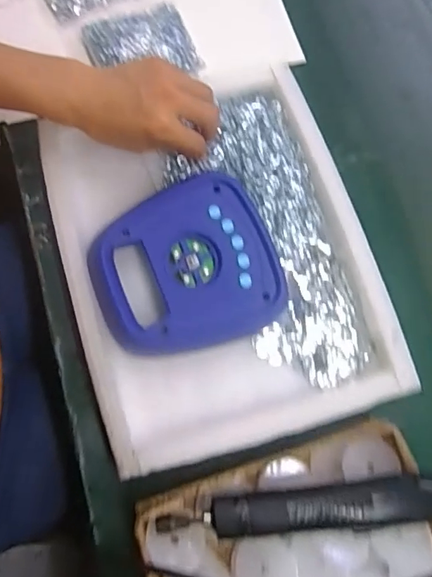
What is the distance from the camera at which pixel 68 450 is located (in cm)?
59.9

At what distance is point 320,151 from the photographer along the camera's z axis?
52.0 cm

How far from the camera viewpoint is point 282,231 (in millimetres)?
519

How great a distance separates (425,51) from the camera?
0.606m

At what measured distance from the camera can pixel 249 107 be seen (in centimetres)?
51.6

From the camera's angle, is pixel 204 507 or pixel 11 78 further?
pixel 204 507

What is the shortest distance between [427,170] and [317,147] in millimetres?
183

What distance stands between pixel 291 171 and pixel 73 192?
0.234m

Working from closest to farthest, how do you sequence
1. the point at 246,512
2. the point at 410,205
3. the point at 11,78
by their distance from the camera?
the point at 11,78, the point at 246,512, the point at 410,205

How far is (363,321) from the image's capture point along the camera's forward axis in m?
0.523

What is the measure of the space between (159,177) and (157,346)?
174 mm

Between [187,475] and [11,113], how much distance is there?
1.338 ft

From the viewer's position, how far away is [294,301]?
51.5 cm

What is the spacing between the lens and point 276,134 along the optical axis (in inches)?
20.46

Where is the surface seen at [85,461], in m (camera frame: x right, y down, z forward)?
(-0.129, 0.151, 0.488)

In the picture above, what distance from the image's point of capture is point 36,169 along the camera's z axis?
1.650 ft

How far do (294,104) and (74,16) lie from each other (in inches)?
11.29

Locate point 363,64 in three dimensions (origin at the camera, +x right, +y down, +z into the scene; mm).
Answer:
(189, -300, 615)

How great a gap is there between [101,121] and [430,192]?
421mm

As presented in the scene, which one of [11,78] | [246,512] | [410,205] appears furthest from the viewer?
[410,205]

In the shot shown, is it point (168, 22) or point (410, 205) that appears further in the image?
point (410, 205)

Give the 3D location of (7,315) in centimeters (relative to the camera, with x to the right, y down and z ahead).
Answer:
(-27.1, 2.6, 61.2)

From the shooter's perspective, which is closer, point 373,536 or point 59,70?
point 59,70
